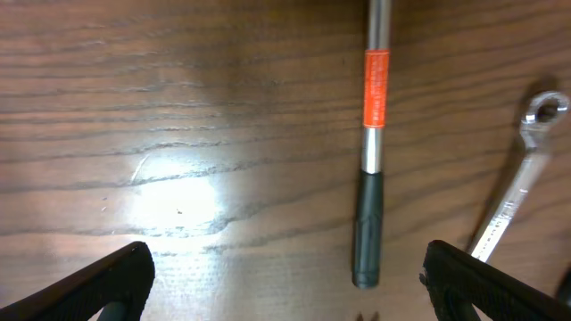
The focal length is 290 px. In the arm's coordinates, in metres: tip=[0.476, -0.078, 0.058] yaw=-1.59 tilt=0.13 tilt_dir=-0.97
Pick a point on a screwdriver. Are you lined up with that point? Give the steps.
Screwdriver: pixel (369, 201)
Going straight down, the gripper lands at: (270, 181)
Gap right in the picture ≈ 0.052 m
Gap up in the picture ≈ -0.009 m
Picture right, in the arm's axes = (cos(yaw), sin(yaw)) = (cos(-1.59), sin(-1.59)) = (-0.019, -1.000)
Picture up, in the arm's axes = (-sin(yaw), cos(yaw)) = (1.000, -0.019)
Move = gap right × picture right + gap up × picture up = 0.052 × (-0.019, -1.000) + (-0.009) × (1.000, -0.019) = (-0.010, -0.052) m
Goal = tip + move = (0.476, -0.078) + (-0.010, -0.052) = (0.466, -0.130) m
Distance to move = √((-0.010)² + (-0.052)²) = 0.053 m
Lined up (within 0.02 m)? 0.053 ≥ 0.02, so no
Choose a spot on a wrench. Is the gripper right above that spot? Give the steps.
Wrench: pixel (542, 116)
Going straight down, the gripper lands at: (270, 181)
Gap right in the picture ≈ 0.140 m
Gap up in the picture ≈ 0.035 m
Picture right, in the arm's axes = (cos(yaw), sin(yaw)) = (cos(-1.59), sin(-1.59)) = (-0.019, -1.000)
Picture up, in the arm's axes = (-sin(yaw), cos(yaw)) = (1.000, -0.019)
Move = gap right × picture right + gap up × picture up = 0.140 × (-0.019, -1.000) + 0.035 × (1.000, -0.019) = (0.032, -0.141) m
Goal = tip + move = (0.476, -0.078) + (0.032, -0.141) = (0.508, -0.219) m
Distance to move = √(0.032² + (-0.141)²) = 0.145 m
Lined up (within 0.02 m)? 0.145 ≥ 0.02, so no
